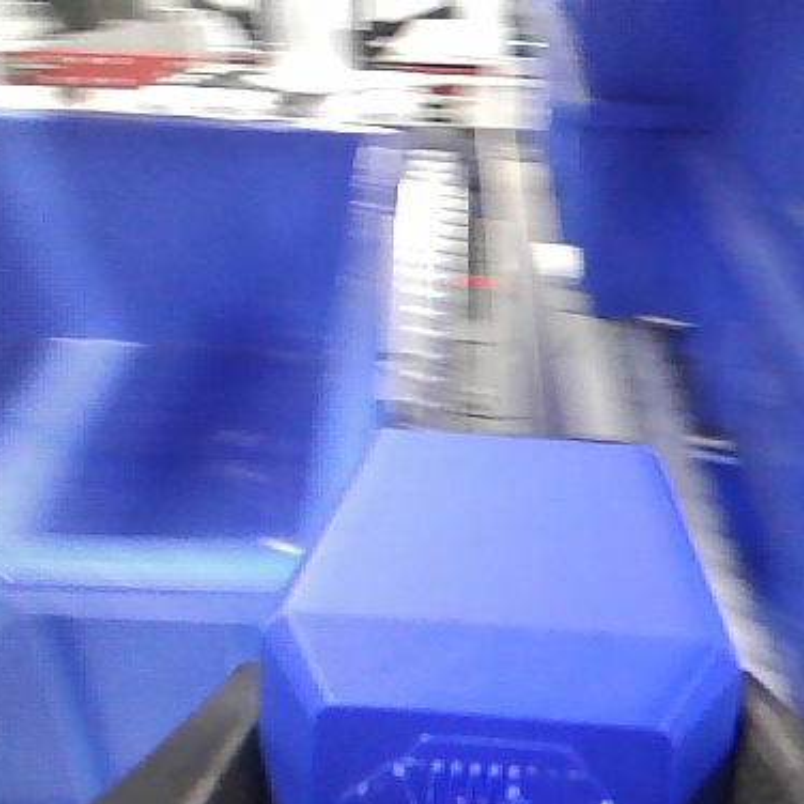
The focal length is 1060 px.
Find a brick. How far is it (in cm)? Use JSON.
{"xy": [486, 557], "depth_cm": 11.5}
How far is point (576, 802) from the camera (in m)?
0.09
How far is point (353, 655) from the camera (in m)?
0.10
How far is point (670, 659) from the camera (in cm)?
9.8
